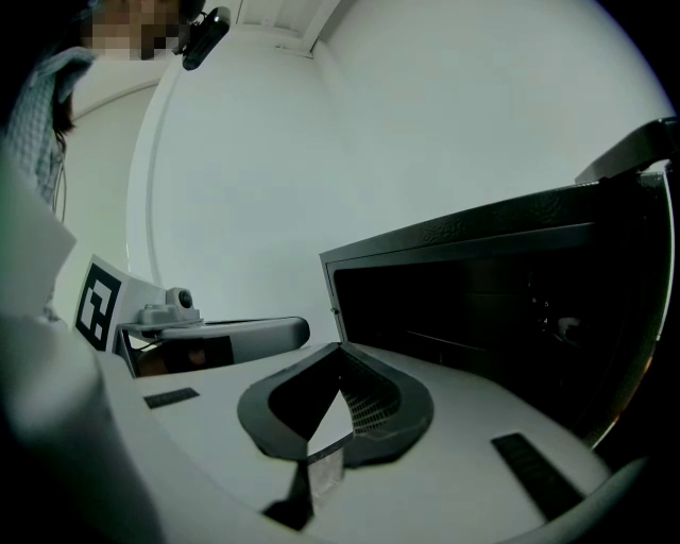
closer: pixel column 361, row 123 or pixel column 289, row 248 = pixel column 289, row 248
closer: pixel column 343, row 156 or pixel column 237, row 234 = pixel column 237, row 234
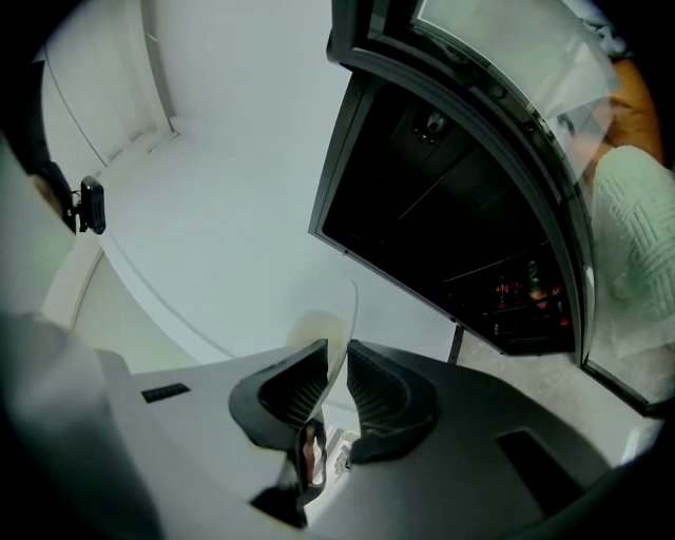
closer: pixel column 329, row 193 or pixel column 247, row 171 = pixel column 329, row 193
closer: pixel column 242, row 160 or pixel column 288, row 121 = pixel column 288, row 121
